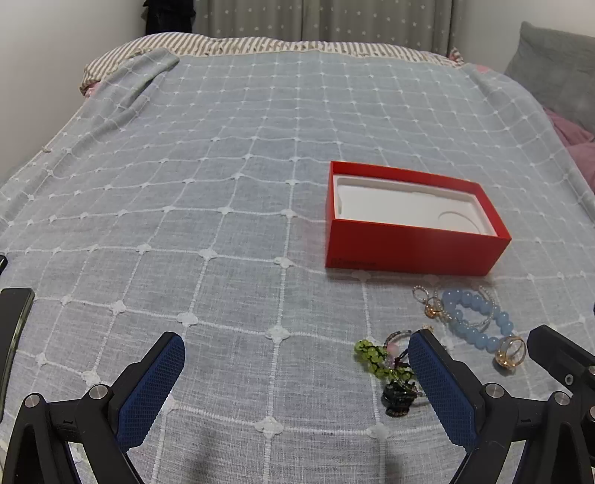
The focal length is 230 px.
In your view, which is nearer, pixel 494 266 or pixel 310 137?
pixel 494 266

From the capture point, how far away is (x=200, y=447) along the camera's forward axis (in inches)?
5.22

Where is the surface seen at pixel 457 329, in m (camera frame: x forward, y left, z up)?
(0.199, -0.138, -0.069)

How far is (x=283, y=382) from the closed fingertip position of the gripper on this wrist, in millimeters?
69

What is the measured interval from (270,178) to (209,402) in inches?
10.92

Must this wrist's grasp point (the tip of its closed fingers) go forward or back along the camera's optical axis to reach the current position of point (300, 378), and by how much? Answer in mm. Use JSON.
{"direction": "forward", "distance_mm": 42}

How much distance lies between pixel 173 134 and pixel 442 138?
0.595 m

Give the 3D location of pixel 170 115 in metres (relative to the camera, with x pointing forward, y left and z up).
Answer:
(0.588, 0.330, 0.346)

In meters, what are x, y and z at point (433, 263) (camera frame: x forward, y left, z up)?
(0.233, -0.127, -0.013)

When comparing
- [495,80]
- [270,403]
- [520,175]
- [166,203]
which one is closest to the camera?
[270,403]

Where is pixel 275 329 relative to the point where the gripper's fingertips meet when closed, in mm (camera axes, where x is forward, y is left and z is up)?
(69, 17, -26)

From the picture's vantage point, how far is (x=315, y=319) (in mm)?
207

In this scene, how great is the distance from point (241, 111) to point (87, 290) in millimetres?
536

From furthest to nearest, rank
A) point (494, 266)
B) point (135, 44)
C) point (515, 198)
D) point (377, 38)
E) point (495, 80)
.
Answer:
point (377, 38)
point (135, 44)
point (495, 80)
point (515, 198)
point (494, 266)

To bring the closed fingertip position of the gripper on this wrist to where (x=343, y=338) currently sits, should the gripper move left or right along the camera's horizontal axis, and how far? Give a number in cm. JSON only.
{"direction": "right", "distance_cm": 3.4}

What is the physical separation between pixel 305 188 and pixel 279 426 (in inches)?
10.53

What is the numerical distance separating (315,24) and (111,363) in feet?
7.909

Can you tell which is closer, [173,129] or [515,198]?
[515,198]

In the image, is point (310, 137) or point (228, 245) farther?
point (310, 137)

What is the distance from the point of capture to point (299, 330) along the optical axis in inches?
7.86

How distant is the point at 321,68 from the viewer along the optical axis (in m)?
0.702

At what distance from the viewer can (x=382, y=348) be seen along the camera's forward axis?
0.178 m

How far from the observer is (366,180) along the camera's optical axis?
27.1cm

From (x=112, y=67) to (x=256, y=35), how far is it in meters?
1.756

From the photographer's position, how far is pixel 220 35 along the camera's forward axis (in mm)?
1876

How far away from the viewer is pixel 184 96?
2.187 feet

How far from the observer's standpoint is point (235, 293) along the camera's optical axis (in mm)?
221
